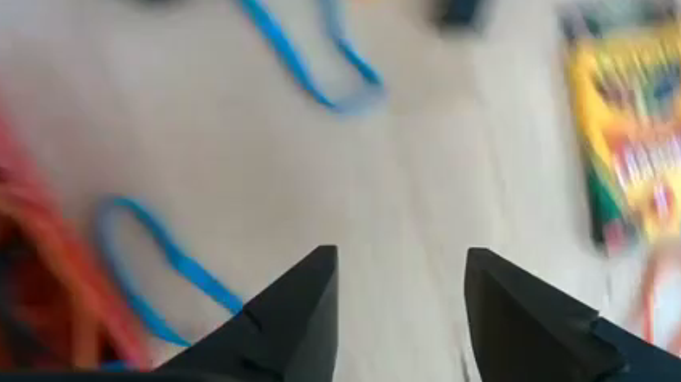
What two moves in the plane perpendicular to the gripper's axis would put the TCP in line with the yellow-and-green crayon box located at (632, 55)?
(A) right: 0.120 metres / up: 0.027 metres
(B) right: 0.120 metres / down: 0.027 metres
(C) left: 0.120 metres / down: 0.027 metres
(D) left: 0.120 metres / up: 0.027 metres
(A) right: 0.120 metres / up: 0.027 metres
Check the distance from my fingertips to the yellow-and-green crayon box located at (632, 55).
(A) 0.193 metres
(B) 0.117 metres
(A) 0.193 metres
